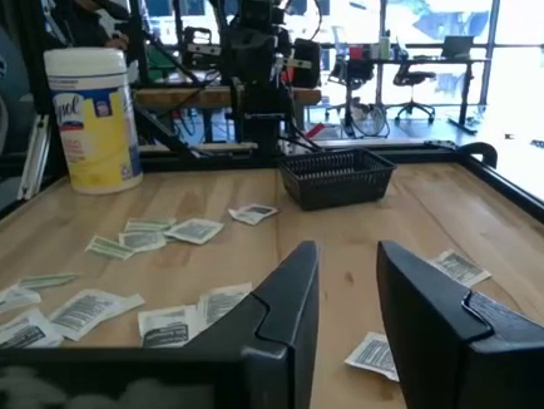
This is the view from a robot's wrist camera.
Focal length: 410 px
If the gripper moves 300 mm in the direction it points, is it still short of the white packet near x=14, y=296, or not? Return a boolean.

false

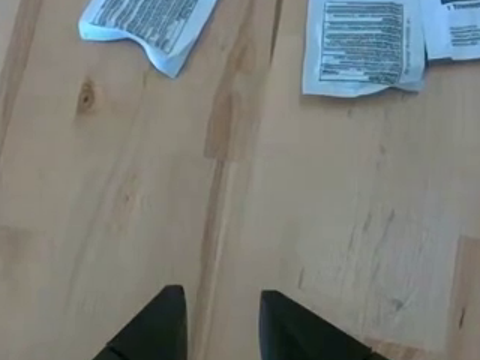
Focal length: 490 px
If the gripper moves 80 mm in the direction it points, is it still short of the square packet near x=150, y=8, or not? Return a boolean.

true

